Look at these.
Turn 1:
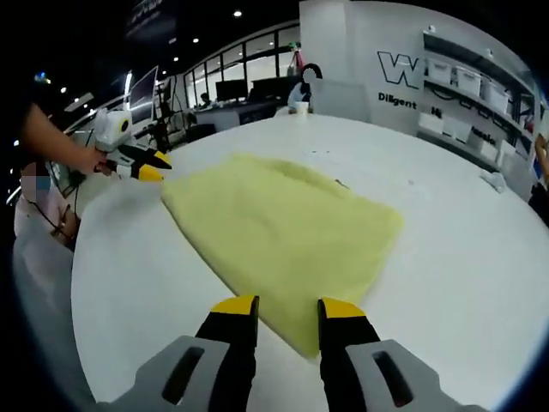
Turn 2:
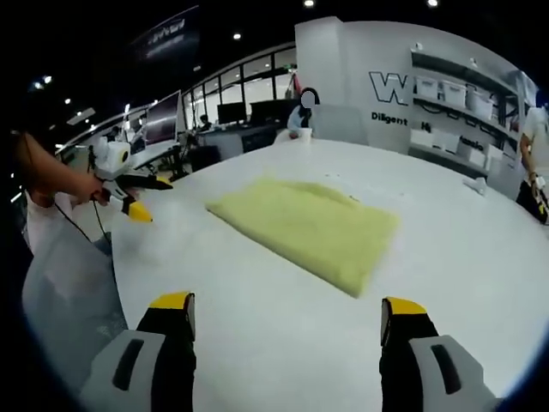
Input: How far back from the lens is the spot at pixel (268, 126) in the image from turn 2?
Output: 226 cm
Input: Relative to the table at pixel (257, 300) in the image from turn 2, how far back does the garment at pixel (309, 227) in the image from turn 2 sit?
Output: 10 cm
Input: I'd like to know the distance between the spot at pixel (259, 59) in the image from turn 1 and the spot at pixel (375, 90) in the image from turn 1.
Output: 272 cm
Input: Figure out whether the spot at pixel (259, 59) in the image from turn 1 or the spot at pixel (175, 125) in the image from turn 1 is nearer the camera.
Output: the spot at pixel (259, 59) in the image from turn 1
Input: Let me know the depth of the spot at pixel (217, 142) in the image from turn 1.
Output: 53 cm
